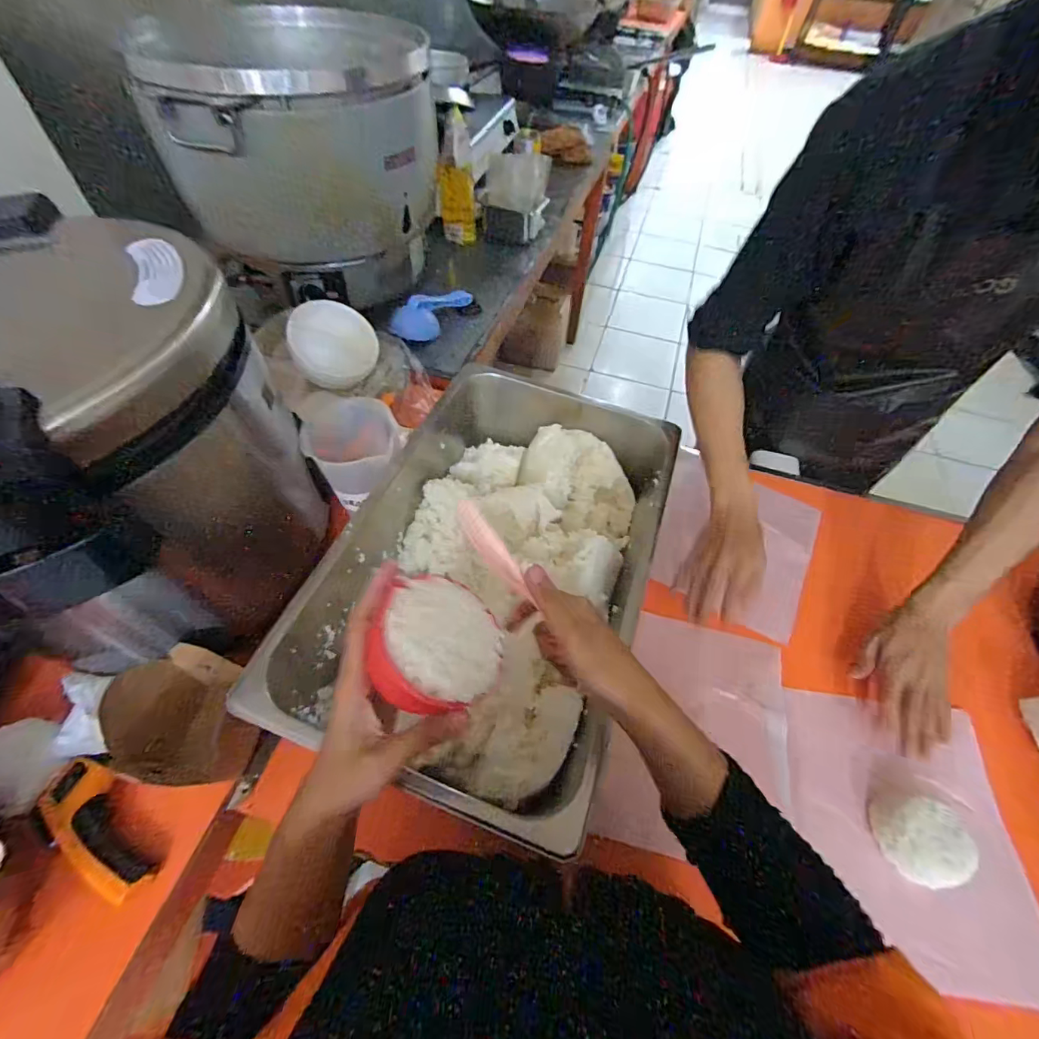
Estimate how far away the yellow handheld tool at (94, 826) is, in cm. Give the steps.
Opposite edges: (64, 771), (129, 895)
Real size parallel to the image plane: about 13.7 cm
Size in pixels = sqrt((129 - 64)^2 + (895 - 771)^2) = 140 px
Focal length: about 470 px
Depth = focal length * real size / size in pixels = 470 * 13.7 / 140 = 46.0 cm
